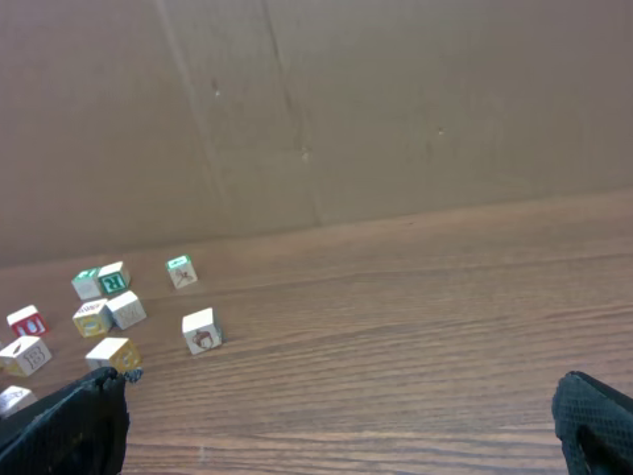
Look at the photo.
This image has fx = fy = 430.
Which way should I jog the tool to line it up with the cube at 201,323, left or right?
left
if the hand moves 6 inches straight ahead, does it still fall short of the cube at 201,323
yep
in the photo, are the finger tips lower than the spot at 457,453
nope
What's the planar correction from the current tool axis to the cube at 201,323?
5.9 inches to the left and 7.2 inches down
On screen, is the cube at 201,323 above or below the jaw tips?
above
